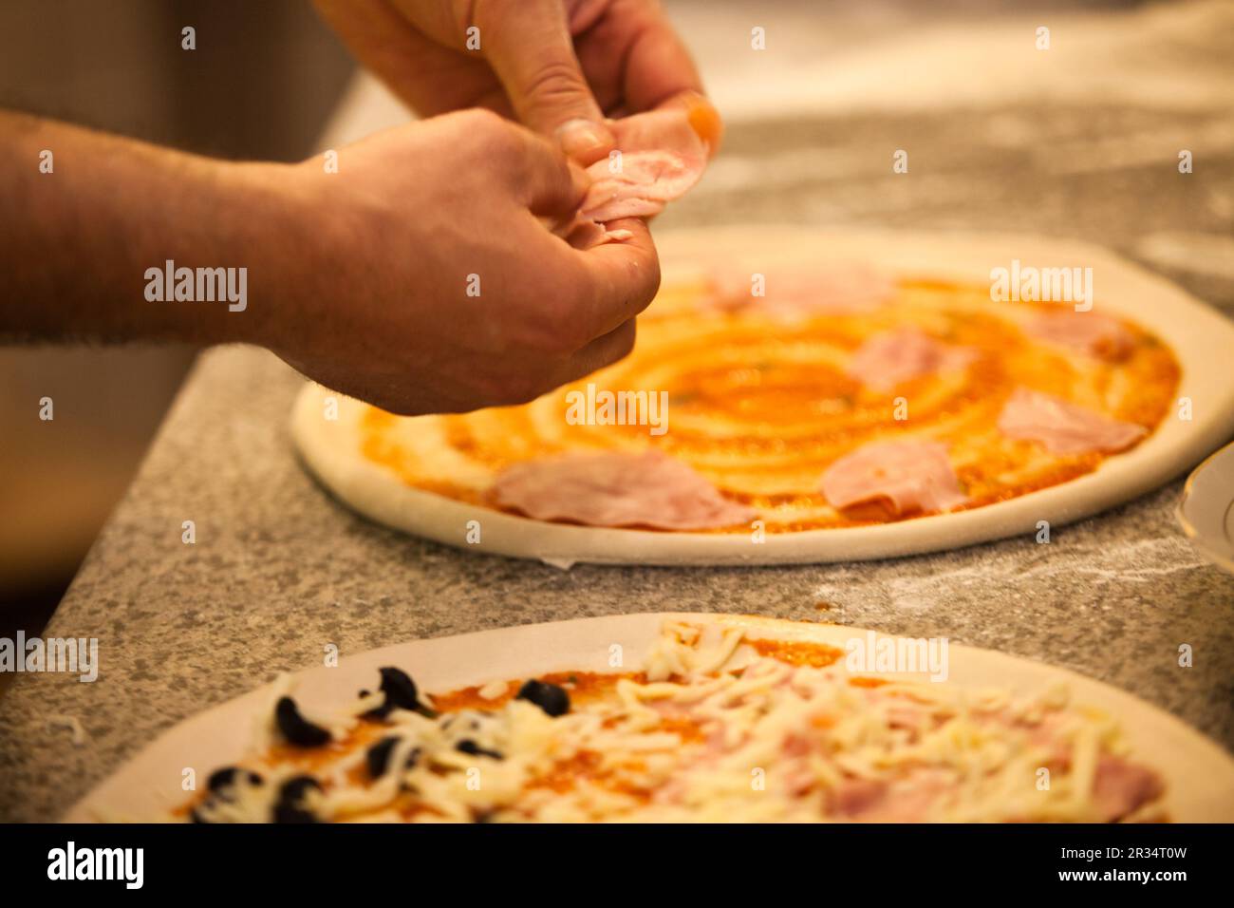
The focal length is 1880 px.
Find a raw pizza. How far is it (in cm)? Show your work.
Location: (691, 745)
Edges: (180, 812), (1150, 767)
Size in the image = √((1150 − 180)² + (812 − 767)²) = 971 px
Actual size ≈ 25.7 cm
Distance = focal length × actual size / size in the image = 1880 × 25.7 / 971 = 49.8 cm
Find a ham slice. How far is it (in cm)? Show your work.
Location: (617, 493)
Edges: (496, 481), (756, 513)
Size in the image = √((756 − 496)² + (513 − 481)²) = 262 px
Actual size ≈ 8.7 cm
Distance = focal length × actual size / size in the image = 1880 × 8.7 / 262 = 62.4 cm
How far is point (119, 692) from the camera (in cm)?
55.1
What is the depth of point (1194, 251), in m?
0.839
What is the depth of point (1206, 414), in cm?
64.6
